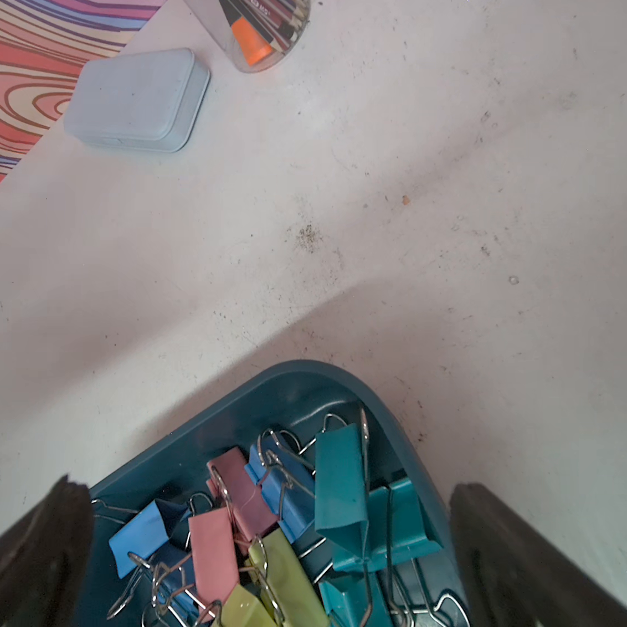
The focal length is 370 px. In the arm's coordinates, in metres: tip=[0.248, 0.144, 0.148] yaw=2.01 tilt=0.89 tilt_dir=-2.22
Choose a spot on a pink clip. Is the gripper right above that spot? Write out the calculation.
Pink clip: at (208, 526)
Where the gripper would land: (402, 459)
Gap right in the picture ≈ -0.120 m
Gap up in the picture ≈ -0.042 m
Picture right, in the arm's axes = (cos(yaw), sin(yaw)) = (cos(2.01), sin(2.01)) = (-0.425, 0.905)
Picture up, in the arm's axes = (-sin(yaw), cos(yaw)) = (-0.905, -0.425)
Move = gap right * picture right + gap up * picture up = -0.120 * (-0.425, 0.905) + (-0.042) * (-0.905, -0.425) = (0.089, -0.091) m
Target = tip + move = (0.248, 0.144) + (0.089, -0.091) = (0.337, 0.053) m
Distance to move = sqrt(0.089^2 + (-0.091)^2) = 0.127 m
Lined up (within 0.02 m)? 0.127 >= 0.02, so no
